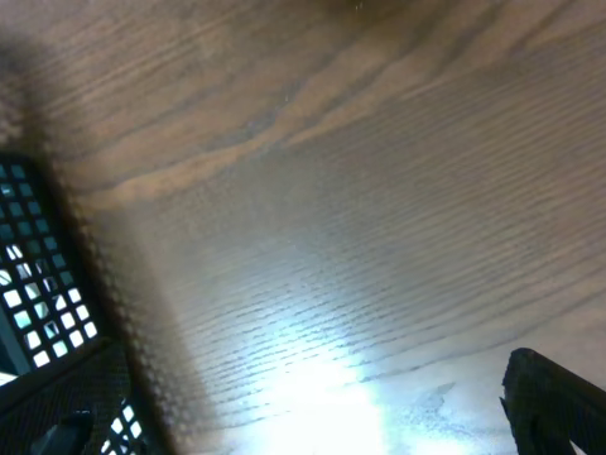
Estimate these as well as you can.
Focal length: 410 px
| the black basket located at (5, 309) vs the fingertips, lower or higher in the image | higher |
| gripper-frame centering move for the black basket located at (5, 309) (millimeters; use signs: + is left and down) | (+154, +52) |
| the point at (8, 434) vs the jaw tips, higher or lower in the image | lower |
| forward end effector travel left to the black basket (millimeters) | 95 |
